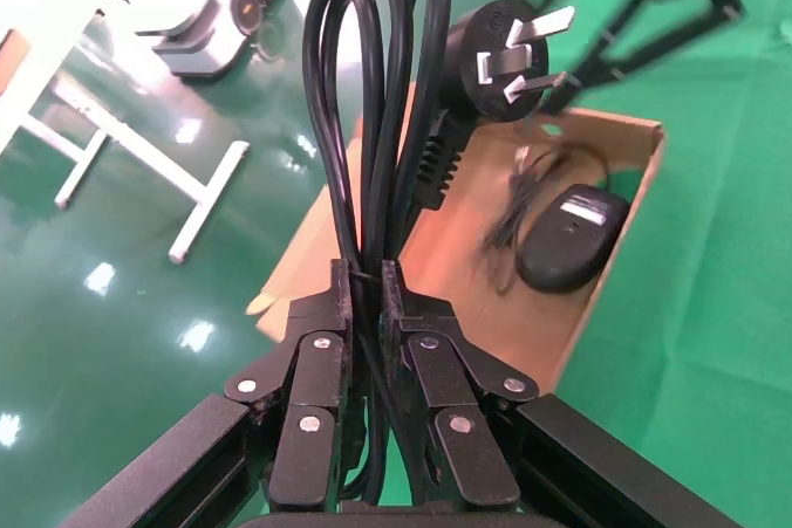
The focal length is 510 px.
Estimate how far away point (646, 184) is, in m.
0.371
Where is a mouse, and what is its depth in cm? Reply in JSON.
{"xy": [569, 220], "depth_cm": 40.5}
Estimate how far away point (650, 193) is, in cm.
40.6
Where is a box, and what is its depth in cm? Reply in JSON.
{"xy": [539, 326], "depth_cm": 40.3}
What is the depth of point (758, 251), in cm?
35.7
